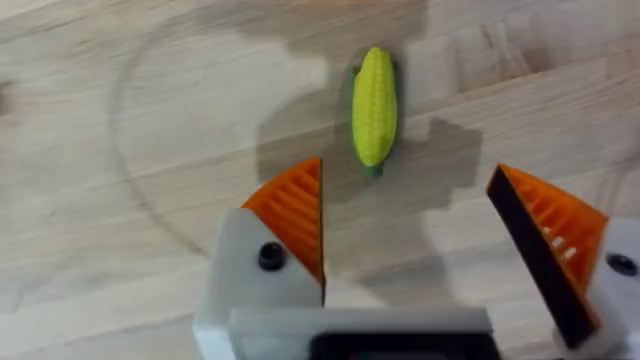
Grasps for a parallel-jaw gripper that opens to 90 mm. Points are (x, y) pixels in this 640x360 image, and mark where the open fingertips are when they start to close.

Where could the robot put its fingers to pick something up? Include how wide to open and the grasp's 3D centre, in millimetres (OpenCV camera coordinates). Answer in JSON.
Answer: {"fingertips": [[337, 116], [403, 116]], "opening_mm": 52, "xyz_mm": [42, -52, 282]}

